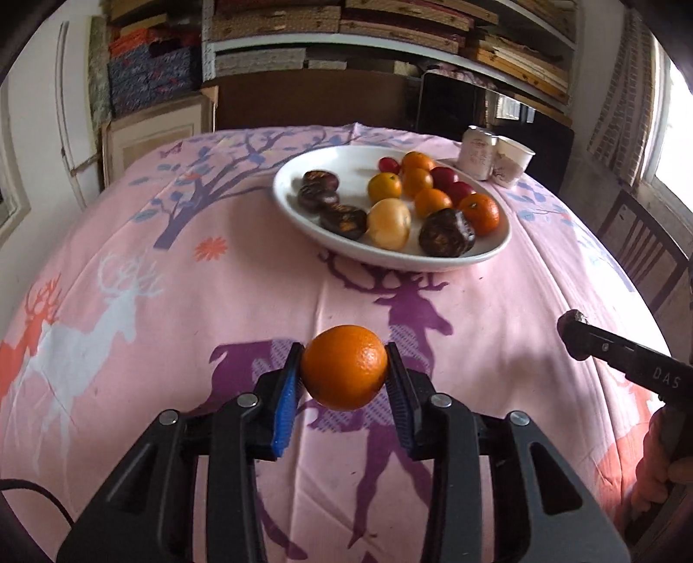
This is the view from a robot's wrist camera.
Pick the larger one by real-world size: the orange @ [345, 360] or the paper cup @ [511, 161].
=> paper cup
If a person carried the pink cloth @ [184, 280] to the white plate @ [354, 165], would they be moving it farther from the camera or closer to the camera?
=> farther
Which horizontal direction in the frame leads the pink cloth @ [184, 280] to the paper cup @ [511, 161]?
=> right
